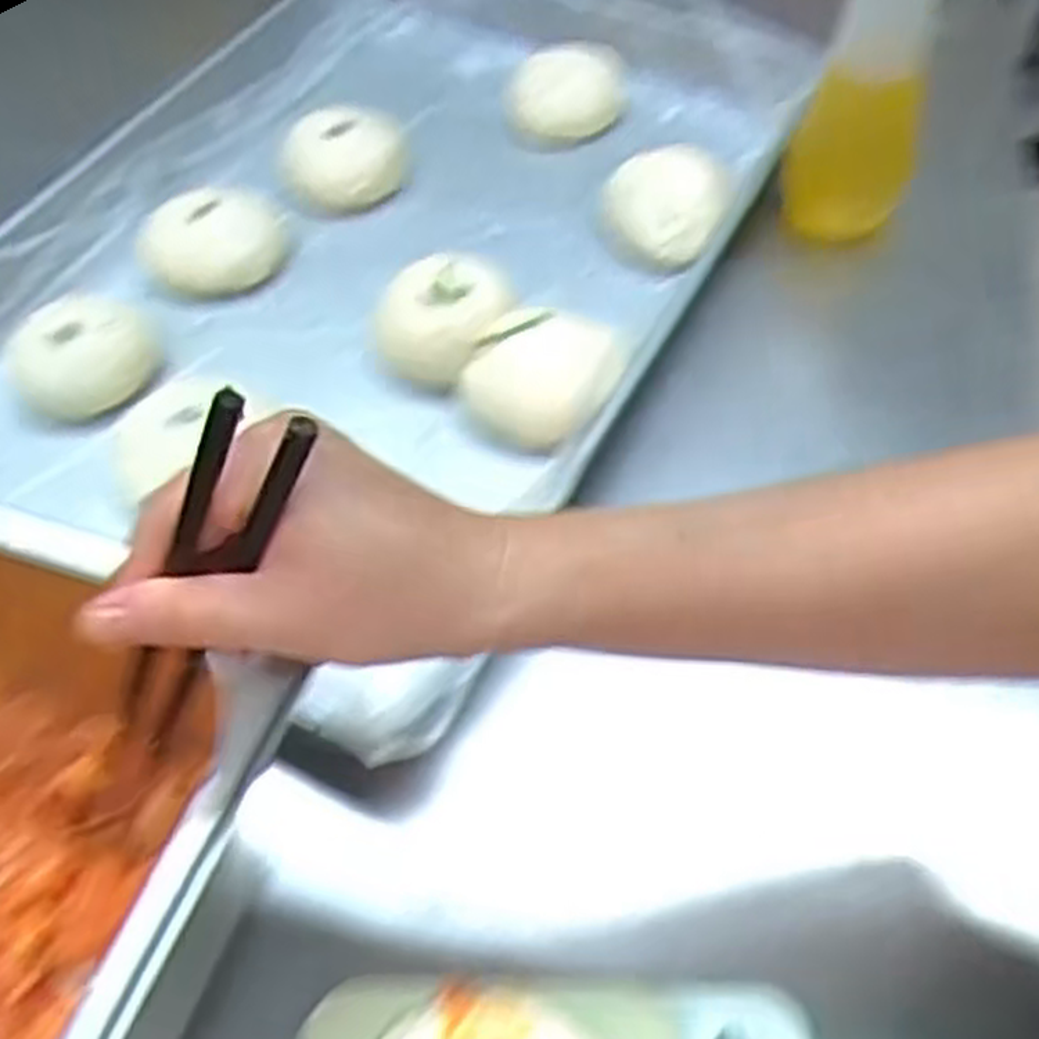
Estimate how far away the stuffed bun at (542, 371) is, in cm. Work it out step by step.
Edges: (575, 315), (502, 442)
Actual size ~ 8.4 cm
Size in the image = sqrt((575 - 502)**2 + (442 - 315)**2) = 146 px
Focal length ~ 1100 px
Depth = focal length * actual size / size in the image = 1100 * 8.4 / 146 = 63.3 cm
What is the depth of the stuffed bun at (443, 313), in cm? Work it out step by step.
Edges: (481, 258), (394, 375)
Actual size ~ 8.8 cm
Size in the image = sqrt((481 - 394)**2 + (375 - 258)**2) = 146 px
Depth = focal length * actual size / size in the image = 1100 * 8.8 / 146 = 66.3 cm
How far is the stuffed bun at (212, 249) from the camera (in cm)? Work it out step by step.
Edges: (135, 242), (291, 242)
Actual size ~ 10.7 cm
Size in the image = 291 - 135 = 156 px
Depth = focal length * actual size / size in the image = 1100 * 10.7 / 156 = 75.4 cm
